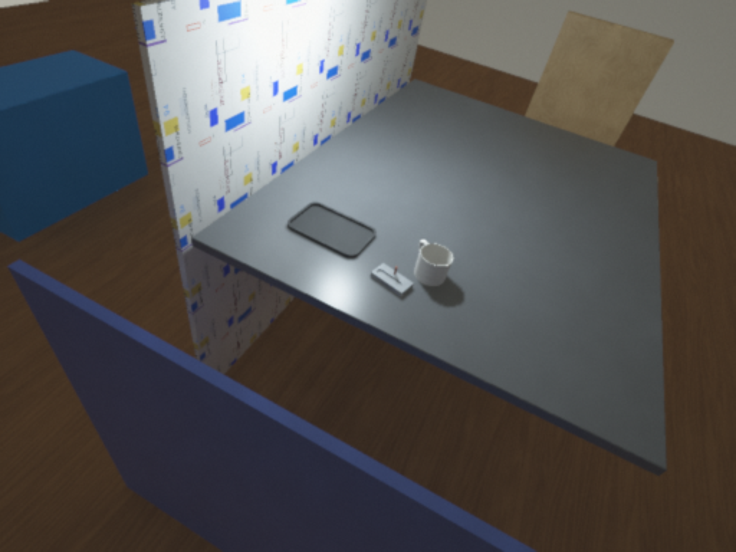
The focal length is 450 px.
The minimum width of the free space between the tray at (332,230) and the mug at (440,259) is 12.4 cm.
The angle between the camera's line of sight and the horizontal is 43 degrees.
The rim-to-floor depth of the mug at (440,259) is 6.7 cm.
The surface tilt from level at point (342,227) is 1 degree.
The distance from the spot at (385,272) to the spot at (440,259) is 15.3 cm.
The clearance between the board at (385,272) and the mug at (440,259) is 3.0 cm.
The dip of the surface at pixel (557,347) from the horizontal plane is 0 degrees.
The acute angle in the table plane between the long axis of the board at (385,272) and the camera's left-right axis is 40 degrees.
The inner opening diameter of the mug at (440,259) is 8.0 cm.
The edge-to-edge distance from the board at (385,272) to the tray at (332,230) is 6.9 cm.
